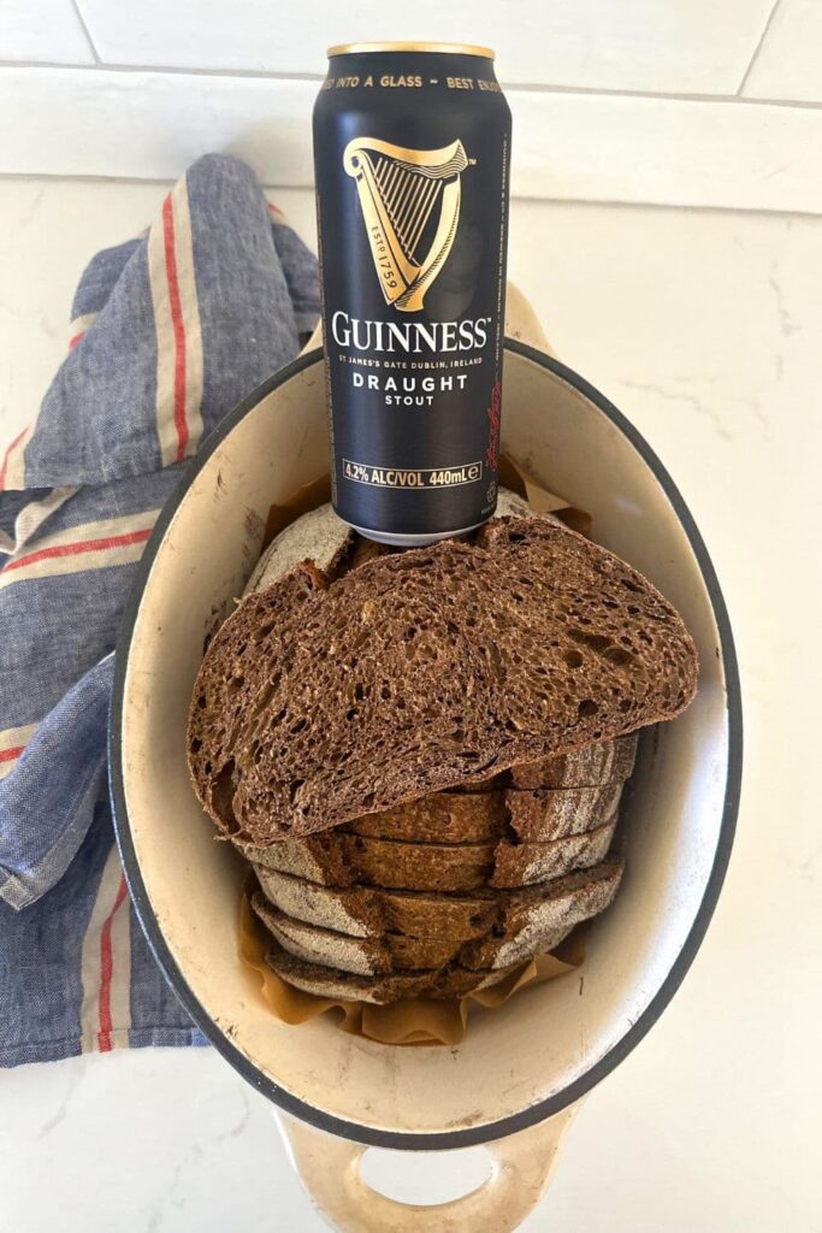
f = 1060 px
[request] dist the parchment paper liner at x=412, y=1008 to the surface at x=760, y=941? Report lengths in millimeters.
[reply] 243
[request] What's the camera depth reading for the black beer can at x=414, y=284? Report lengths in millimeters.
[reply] 331
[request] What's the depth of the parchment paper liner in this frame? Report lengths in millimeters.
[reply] 421
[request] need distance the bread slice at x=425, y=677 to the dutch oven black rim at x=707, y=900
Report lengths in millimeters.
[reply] 125
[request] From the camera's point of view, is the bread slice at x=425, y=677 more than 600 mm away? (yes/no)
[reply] no
